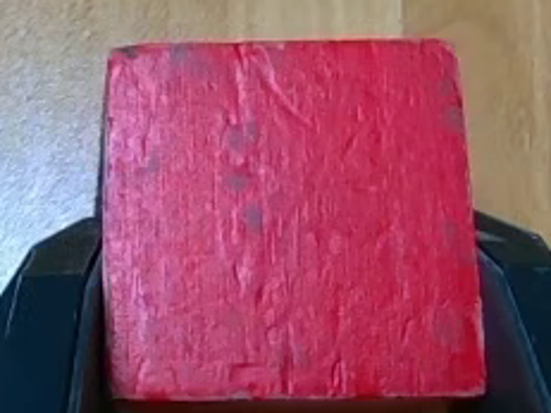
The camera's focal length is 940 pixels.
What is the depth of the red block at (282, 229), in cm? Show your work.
True span ~ 4.1 cm
Edges: (103, 233), (470, 226)
Span in the image = sqrt((470 - 103)**2 + (233 - 226)**2) = 367 px
Depth = focal length * true span / span in the image = 940 * 4.1 / 367 = 10.5 cm
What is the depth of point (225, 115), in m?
0.108
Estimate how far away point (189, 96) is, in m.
0.109
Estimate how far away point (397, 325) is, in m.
0.102
